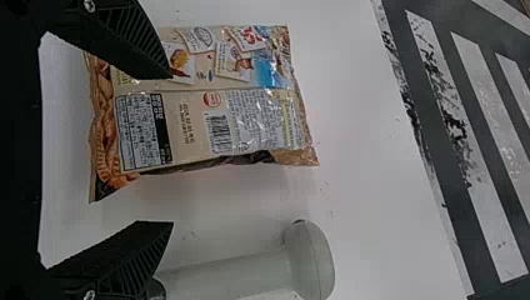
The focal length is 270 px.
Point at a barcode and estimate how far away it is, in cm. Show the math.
Pixel: (221, 144)
Edges: (215, 112), (222, 152)
Size in the image = sqrt((222 - 215)^2 + (152 - 112)^2) = 41 px
Actual size: about 3.6 cm
Depth = focal length * actual size / size in the image = 270 * 3.6 / 41 = 23.7 cm
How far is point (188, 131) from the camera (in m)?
0.221
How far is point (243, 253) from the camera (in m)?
0.259
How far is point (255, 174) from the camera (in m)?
0.294
